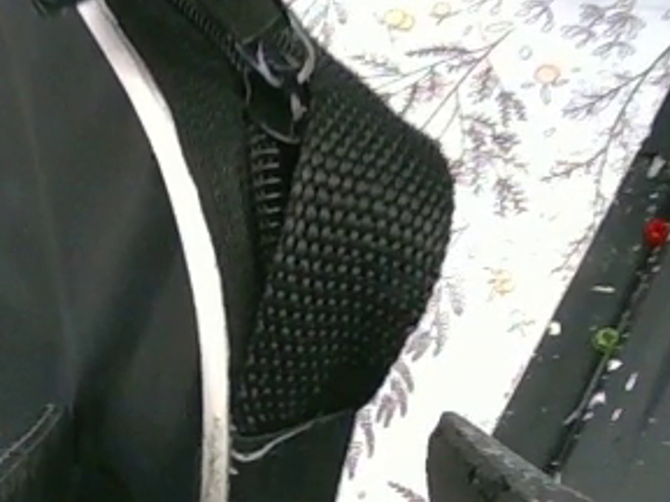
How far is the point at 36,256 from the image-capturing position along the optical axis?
15.0 centimetres

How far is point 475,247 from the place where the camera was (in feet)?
1.15

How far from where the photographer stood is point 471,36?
39.4 cm

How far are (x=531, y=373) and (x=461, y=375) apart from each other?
0.080 ft

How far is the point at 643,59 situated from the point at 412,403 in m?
0.17

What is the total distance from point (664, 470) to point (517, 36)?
18.7 cm

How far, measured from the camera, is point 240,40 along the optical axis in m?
0.11

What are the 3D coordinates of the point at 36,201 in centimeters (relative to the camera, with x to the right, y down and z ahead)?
(-5.1, -0.8, 15.0)

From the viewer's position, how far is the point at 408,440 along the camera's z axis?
0.32 m

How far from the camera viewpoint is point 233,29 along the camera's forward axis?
11.1cm

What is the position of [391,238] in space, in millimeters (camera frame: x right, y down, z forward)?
(7, -1, 115)

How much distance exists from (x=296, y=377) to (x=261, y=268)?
0.052ft

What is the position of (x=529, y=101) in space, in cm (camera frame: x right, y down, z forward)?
(7.7, -6.0, 37.7)

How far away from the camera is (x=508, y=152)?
0.37 metres

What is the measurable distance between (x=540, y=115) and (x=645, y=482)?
0.15 m

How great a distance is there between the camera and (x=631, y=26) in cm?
39.1

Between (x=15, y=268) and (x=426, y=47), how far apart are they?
0.27 metres

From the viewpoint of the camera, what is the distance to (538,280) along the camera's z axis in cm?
34.2
